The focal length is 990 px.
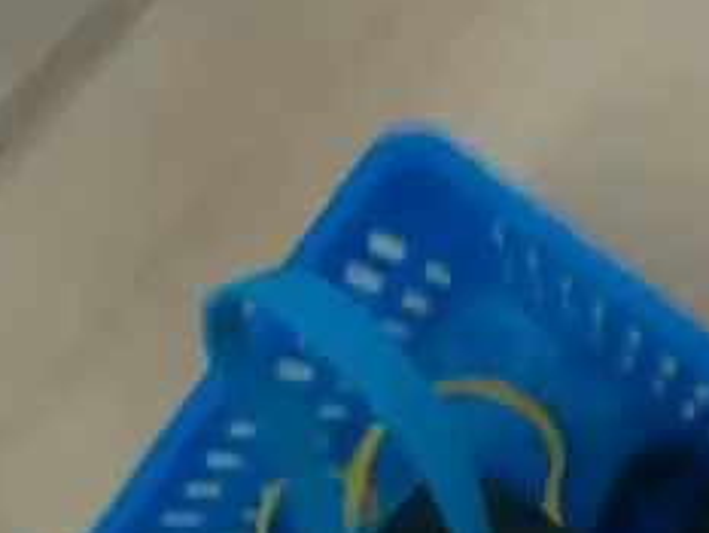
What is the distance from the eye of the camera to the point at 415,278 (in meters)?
0.189

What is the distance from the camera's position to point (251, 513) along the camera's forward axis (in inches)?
7.85

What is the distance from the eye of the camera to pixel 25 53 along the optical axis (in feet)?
0.837

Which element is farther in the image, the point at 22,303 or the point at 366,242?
the point at 22,303

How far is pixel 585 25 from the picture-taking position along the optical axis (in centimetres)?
20.9

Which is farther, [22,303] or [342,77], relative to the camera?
[22,303]

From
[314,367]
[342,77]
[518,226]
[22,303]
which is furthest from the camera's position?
[22,303]

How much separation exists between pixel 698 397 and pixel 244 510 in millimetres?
92

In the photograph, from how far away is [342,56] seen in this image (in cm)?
22.6

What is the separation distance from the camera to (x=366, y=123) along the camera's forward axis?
222mm

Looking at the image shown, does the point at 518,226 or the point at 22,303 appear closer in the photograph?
the point at 518,226

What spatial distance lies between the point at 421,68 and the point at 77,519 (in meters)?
0.133

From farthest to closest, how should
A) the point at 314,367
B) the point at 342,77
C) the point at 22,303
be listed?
1. the point at 22,303
2. the point at 342,77
3. the point at 314,367

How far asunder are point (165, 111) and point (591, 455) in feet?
0.417

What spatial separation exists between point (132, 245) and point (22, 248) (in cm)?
3.2

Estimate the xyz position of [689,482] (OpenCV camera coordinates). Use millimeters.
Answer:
(63, 41, 182)

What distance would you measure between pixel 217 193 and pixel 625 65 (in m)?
0.095

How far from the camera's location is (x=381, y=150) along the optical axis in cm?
15.8

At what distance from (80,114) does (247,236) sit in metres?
0.056

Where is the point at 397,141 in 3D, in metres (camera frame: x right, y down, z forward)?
(0.007, -0.019, 0.157)

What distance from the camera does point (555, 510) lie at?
19.5 cm

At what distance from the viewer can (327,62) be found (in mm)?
227

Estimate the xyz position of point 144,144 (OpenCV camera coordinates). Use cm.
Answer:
(-5.0, -2.9, 24.1)
